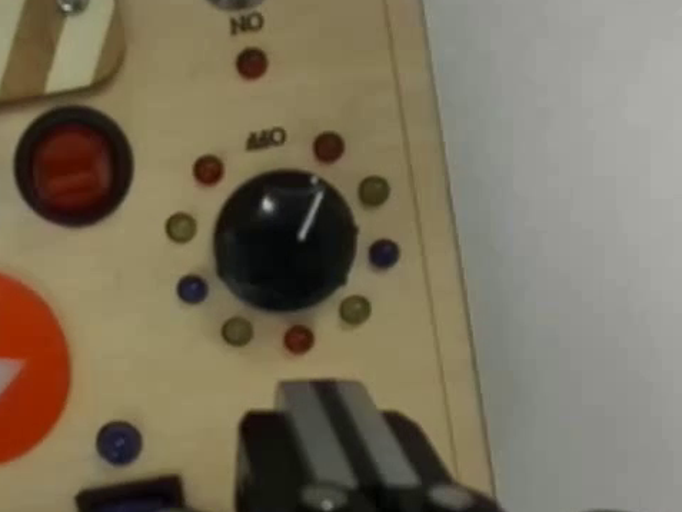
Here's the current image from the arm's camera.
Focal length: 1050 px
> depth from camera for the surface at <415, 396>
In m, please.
I'd estimate 0.210m.
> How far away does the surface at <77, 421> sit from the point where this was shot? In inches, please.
It's about 7.9in away.
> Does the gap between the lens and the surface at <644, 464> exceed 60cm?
no
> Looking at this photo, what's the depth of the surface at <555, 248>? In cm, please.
Maybe 24.3cm.
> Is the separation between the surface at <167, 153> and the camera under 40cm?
yes
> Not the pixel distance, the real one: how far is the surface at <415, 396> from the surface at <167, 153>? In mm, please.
67mm or so.
